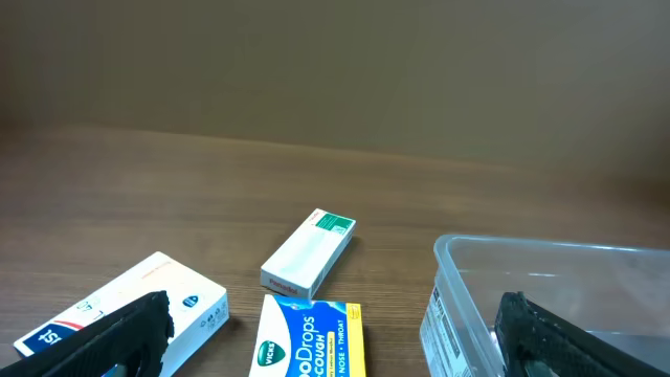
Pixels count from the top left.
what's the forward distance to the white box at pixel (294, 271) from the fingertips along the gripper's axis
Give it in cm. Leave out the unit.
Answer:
17.1
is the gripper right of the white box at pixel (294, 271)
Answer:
Yes
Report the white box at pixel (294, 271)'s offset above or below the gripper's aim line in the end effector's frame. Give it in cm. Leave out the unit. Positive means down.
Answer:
12.9
